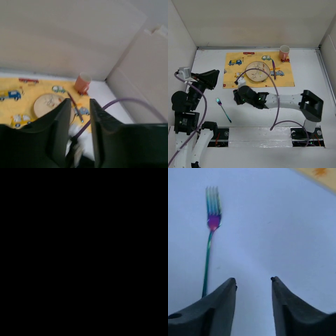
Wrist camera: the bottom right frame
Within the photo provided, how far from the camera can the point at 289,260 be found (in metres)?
0.244

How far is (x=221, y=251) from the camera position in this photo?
0.276 metres

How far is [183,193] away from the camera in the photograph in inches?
12.18

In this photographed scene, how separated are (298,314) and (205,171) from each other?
0.952ft

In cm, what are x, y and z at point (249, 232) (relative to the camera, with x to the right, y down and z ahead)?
(-0.3, -2.8, 26.6)

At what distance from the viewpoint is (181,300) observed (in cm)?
28.8

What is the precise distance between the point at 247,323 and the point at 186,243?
0.156 metres

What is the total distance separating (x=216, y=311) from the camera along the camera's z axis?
3.29 inches

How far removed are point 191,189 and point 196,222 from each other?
0.057 metres

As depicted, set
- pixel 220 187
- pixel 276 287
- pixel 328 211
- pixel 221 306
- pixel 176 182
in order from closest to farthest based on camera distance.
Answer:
1. pixel 221 306
2. pixel 276 287
3. pixel 328 211
4. pixel 220 187
5. pixel 176 182

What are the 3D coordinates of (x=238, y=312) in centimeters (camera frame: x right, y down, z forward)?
(-1.9, 8.5, 25.7)

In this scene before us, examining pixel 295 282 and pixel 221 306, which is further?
pixel 295 282

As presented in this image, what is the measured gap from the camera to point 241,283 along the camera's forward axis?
10.27 inches

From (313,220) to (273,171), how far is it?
93 millimetres

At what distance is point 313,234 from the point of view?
23.8 centimetres

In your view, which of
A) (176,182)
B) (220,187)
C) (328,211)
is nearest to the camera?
(328,211)

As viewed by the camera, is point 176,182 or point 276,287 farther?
point 176,182

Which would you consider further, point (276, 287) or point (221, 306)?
point (276, 287)

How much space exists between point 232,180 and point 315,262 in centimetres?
17.3

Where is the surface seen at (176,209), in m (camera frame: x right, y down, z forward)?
(-0.125, -0.071, 0.311)

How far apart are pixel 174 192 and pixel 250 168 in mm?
136

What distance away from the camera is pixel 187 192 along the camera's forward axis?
1.009 ft

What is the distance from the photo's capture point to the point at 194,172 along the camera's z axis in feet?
1.009
